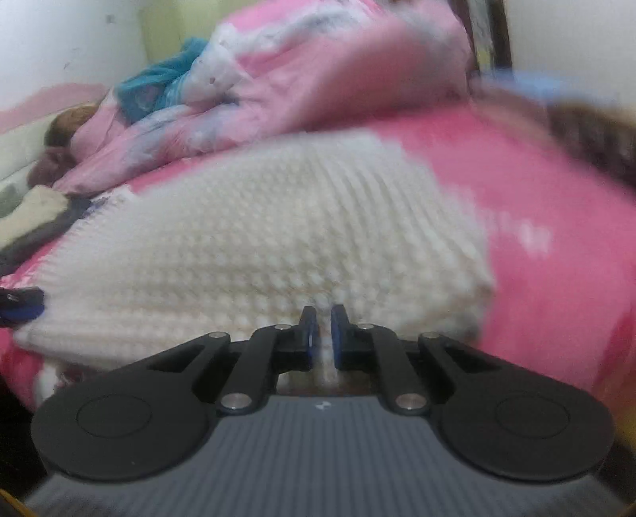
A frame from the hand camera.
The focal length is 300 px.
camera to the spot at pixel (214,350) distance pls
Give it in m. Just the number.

0.074

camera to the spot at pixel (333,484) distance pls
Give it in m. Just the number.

0.038

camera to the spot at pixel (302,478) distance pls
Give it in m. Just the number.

0.039

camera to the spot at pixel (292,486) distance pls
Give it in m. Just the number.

0.037

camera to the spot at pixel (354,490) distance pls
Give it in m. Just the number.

0.037

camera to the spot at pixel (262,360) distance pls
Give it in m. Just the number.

0.071

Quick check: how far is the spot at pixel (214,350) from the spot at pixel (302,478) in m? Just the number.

0.045

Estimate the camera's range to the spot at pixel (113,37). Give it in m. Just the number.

1.206

